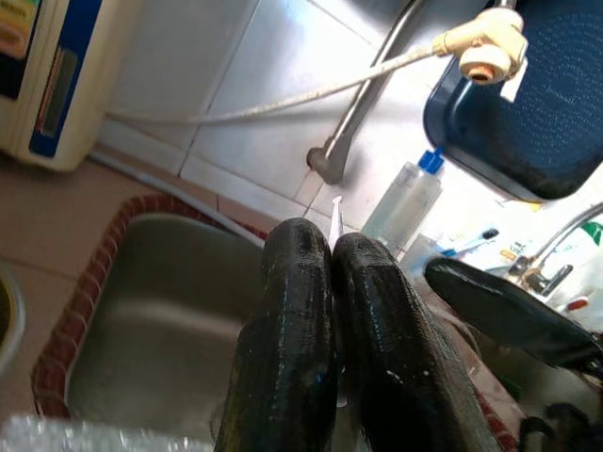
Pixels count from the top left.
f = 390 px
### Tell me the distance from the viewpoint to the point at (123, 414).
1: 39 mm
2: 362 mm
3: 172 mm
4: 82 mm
2

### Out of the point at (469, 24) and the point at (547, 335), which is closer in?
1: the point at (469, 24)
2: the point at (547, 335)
2

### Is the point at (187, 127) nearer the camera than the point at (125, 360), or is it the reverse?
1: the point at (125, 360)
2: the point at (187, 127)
1

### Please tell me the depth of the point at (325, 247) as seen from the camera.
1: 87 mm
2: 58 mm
1

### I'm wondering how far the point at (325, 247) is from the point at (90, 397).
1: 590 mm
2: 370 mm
2

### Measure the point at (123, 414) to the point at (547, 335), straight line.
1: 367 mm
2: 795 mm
1

